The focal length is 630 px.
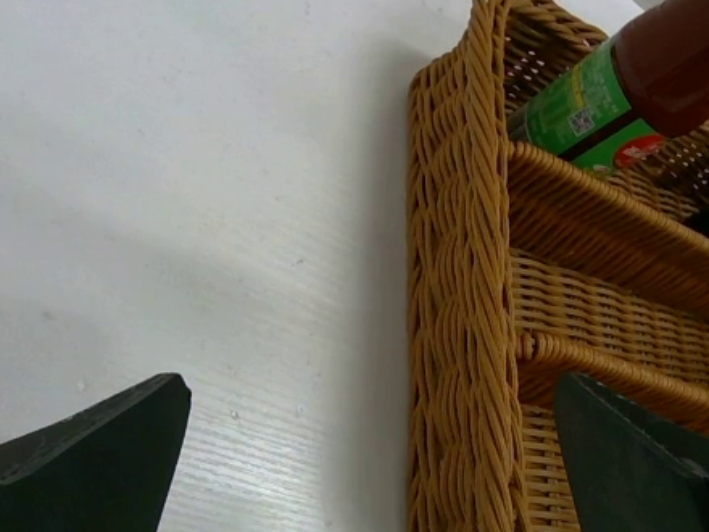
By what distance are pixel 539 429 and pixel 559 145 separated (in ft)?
0.42

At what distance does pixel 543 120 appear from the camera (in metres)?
0.29

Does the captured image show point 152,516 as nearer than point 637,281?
Yes

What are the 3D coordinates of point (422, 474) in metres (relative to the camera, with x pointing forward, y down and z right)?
(0.229, 0.078, 0.026)

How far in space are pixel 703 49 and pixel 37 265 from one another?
0.25m

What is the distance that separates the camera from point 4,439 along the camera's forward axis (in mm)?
182

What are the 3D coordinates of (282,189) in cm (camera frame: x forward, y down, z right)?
(26.7, -3.1, -2.9)

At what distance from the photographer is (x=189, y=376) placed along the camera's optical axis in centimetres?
21.6

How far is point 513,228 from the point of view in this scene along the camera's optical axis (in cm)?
29.7

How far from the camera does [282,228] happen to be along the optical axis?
25.9cm

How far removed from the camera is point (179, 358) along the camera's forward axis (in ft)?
0.71

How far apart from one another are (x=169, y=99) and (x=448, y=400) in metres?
0.16

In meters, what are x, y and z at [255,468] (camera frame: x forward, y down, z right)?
(0.214, 0.070, -0.034)

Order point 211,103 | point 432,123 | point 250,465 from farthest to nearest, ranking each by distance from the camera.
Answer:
point 432,123
point 211,103
point 250,465

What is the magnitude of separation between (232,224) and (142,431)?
0.437 ft

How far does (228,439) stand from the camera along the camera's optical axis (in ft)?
0.70

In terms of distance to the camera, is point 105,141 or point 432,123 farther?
point 432,123

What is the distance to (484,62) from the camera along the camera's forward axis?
0.27 meters

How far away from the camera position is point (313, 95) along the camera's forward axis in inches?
11.71

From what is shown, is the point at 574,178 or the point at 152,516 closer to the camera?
the point at 152,516

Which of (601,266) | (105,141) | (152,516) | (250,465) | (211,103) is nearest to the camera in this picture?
(152,516)

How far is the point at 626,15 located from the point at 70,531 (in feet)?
1.78

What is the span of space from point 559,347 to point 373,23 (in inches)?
8.16
